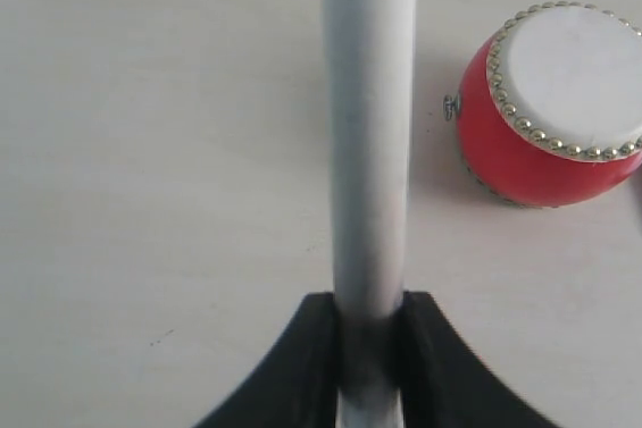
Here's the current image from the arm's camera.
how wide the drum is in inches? 5.1 in
